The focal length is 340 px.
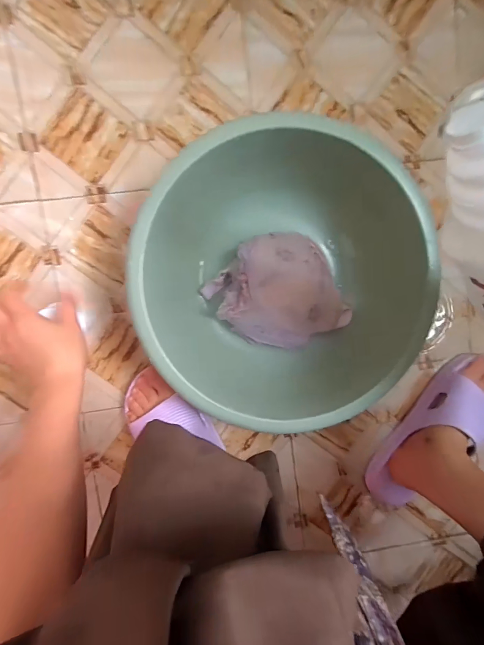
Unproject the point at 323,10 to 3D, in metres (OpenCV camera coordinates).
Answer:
(0.109, -0.415, 0.461)

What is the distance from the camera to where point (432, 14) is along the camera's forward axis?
46.6 cm

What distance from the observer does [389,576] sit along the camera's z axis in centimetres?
53.7

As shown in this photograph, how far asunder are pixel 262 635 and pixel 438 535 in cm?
56.0

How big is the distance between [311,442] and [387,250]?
0.305m

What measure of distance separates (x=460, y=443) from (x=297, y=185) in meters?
0.413

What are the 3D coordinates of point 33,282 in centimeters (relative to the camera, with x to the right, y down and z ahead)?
(-28.3, -5.4, 47.5)

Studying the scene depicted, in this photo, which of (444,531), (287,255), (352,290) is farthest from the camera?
(444,531)

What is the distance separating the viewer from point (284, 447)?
522mm

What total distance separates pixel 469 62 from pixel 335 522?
0.609 m

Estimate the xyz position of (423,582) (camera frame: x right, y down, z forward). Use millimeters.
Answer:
(303, 434, 550)

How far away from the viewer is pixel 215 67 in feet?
1.522

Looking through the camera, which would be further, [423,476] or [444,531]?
[444,531]

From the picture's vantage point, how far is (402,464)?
1.574ft

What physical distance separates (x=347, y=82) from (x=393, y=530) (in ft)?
2.225

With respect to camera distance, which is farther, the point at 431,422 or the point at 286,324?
the point at 431,422

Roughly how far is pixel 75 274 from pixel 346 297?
38.0cm

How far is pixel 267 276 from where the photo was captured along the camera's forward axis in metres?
0.429

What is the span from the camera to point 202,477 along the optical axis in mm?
246

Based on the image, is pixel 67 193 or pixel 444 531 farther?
pixel 444 531

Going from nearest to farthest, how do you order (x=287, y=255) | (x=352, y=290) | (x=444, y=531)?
1. (x=287, y=255)
2. (x=352, y=290)
3. (x=444, y=531)

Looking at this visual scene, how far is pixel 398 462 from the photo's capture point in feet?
1.590

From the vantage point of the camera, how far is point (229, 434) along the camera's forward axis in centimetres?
52.1
